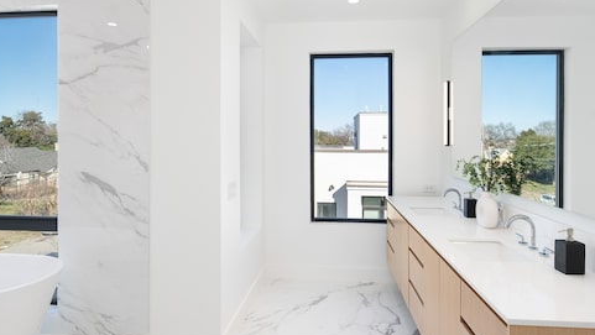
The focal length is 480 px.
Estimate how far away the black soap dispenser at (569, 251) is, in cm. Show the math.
Edges: (569, 227), (569, 275)
True size ~ 19.6 cm
Apparent size = 275 - 227 = 48 px
Distance from the camera = focal length * true size / apparent size = 480 * 19.6 / 48 = 196.0 cm
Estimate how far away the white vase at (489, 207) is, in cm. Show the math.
Edges: (487, 191), (487, 228)
True size ~ 23.6 cm
Apparent size = 228 - 191 = 37 px
Distance from the camera = focal length * true size / apparent size = 480 * 23.6 / 37 = 306.2 cm
